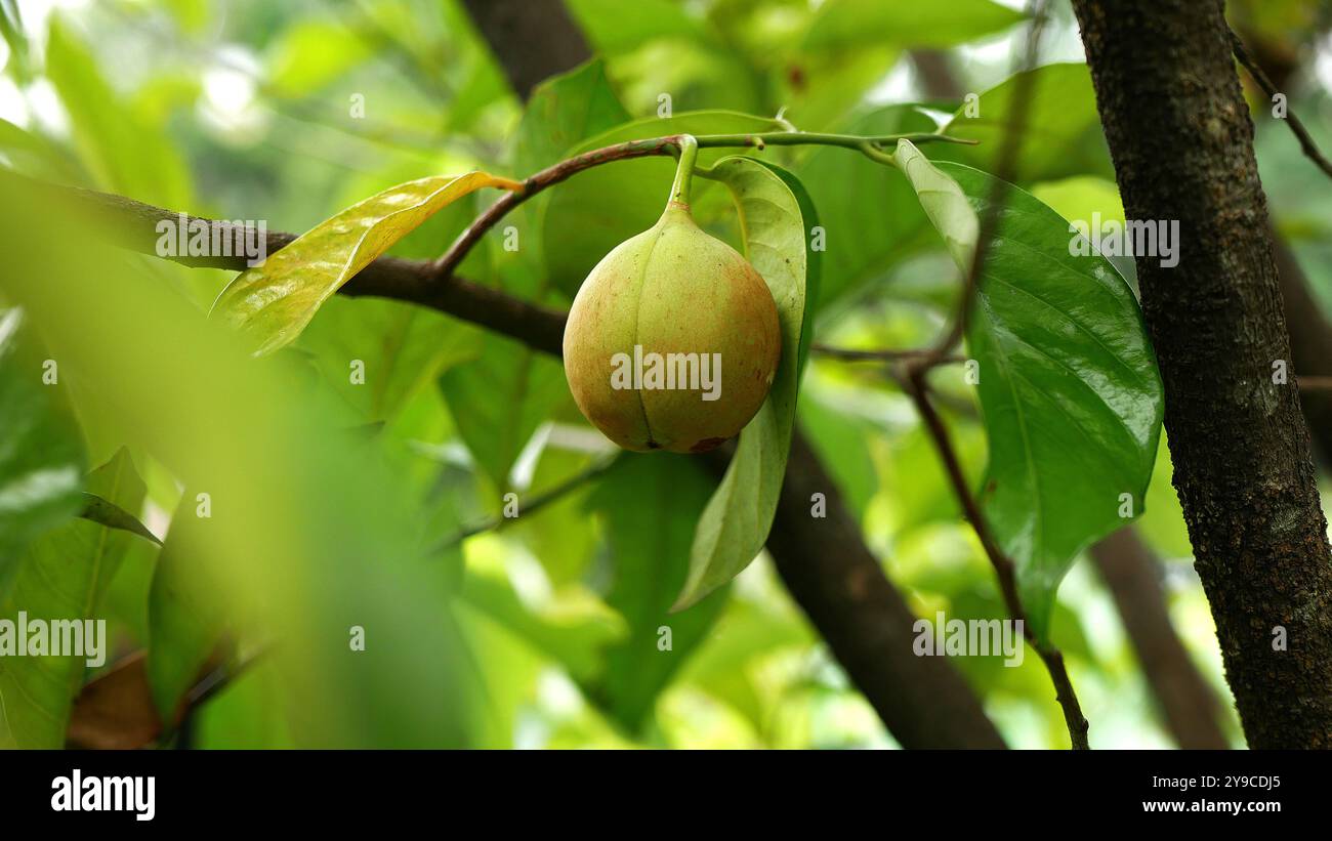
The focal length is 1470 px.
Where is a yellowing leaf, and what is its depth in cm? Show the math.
Location: (334, 257)
Endpoints: (227, 321), (481, 172)
Size in pixels = √((481 - 227)² + (321 - 172)²) = 294 px
Real size ≈ 7.3 cm
Depth = focal length · real size / size in pixels = 1470 · 7.3 / 294 = 36.5 cm
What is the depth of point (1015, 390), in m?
0.37
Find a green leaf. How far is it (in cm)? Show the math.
Location: (1050, 381)
Endpoints: (1010, 190), (1046, 636)
Size in pixels = √((1046 - 1010)² + (636 - 190)²) = 447 px
Real size ≈ 11.0 cm
Depth = focal length · real size / size in pixels = 1470 · 11.0 / 447 = 36.2 cm
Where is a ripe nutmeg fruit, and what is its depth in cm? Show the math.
Location: (673, 336)
Endpoints: (657, 448), (689, 150)
Size in pixels = √((689 - 657)² + (448 - 150)²) = 300 px
Real size ≈ 7.1 cm
Depth = focal length · real size / size in pixels = 1470 · 7.1 / 300 = 34.8 cm
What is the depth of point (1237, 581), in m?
0.34
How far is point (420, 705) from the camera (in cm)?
23.1
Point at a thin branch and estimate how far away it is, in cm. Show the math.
Location: (651, 152)
Endpoints: (434, 263), (970, 140)
Size in pixels = √((970 - 434)² + (263 - 140)²) = 550 px
Real size ≈ 14.6 cm
Depth = focal length · real size / size in pixels = 1470 · 14.6 / 550 = 39.0 cm
